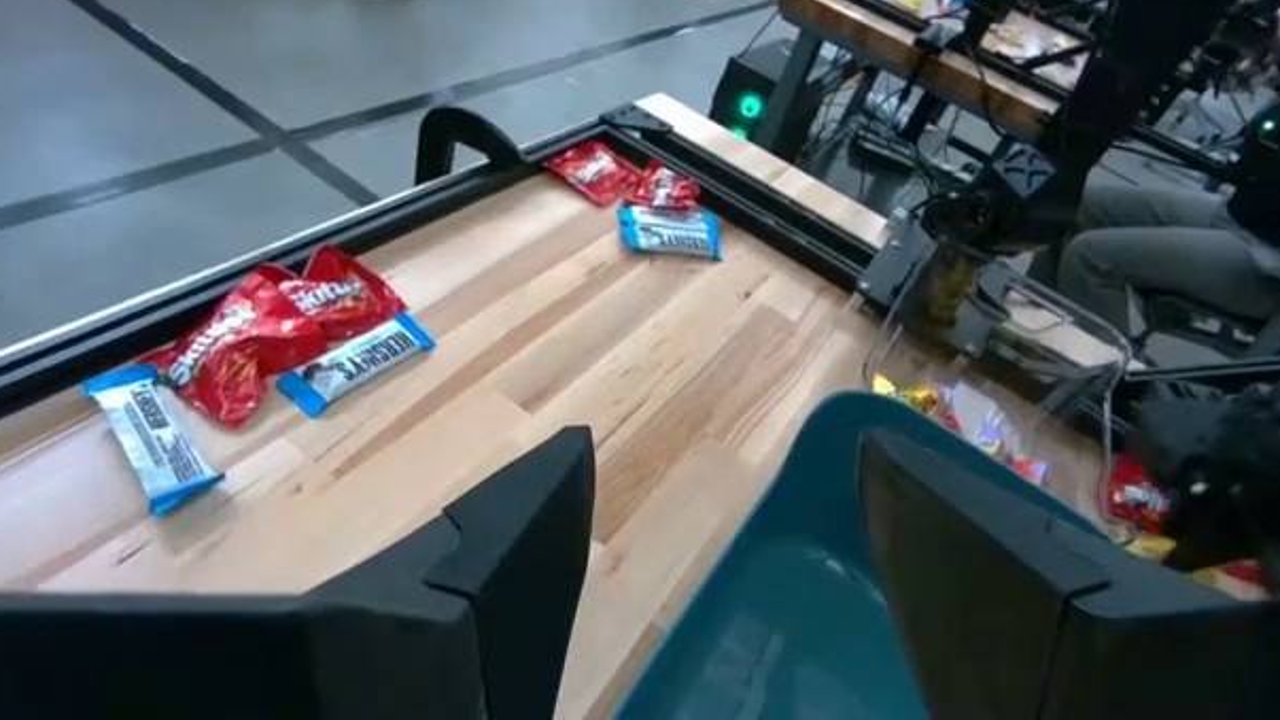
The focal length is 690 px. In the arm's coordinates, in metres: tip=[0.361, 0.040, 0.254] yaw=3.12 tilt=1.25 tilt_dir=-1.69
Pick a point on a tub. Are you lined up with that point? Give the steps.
Tub: pixel (805, 595)
Going straight down, the gripper lands: below the image
Gap right in the image ≈ 0.148 m
Gap up in the image ≈ 0.146 m
Image right, in the arm's axes = (cos(yaw), sin(yaw)) = (cos(3.12), sin(3.12)) = (-1.000, 0.022)
Image up, in the arm's axes = (-sin(yaw), cos(yaw)) = (-0.022, -1.000)
Move = gap right × image right + gap up × image up = 0.148 × (-1.000, 0.022) + 0.146 × (-0.022, -1.000) = (-0.151, -0.143) m
Goal = tip + move = (0.361, 0.040) + (-0.151, -0.143) = (0.210, -0.103) m
Length of the move = √((-0.151)² + (-0.143)²) = 0.208 m
Lined up (within 0.02 m)? 0.208 ≥ 0.02, so no
